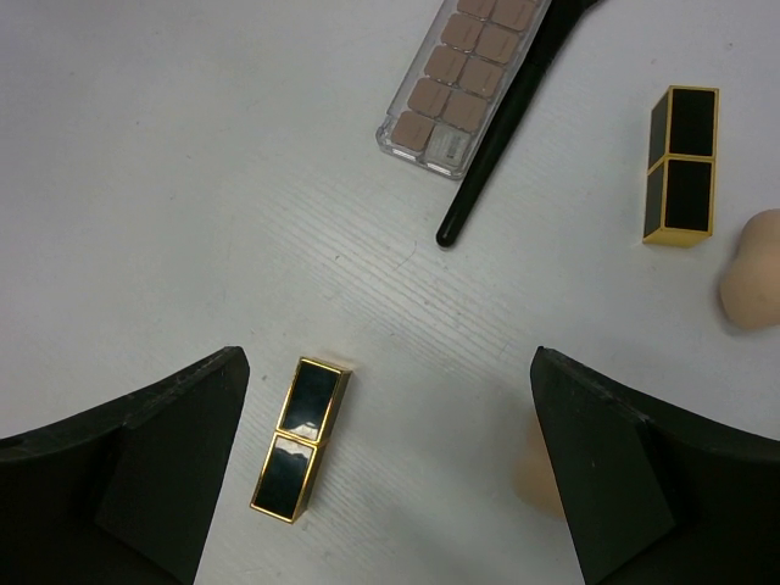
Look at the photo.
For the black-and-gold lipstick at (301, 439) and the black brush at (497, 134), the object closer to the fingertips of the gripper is the black-and-gold lipstick.
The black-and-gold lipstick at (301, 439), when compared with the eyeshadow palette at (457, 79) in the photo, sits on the left.
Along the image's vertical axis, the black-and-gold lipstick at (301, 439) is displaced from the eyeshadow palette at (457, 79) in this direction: down.
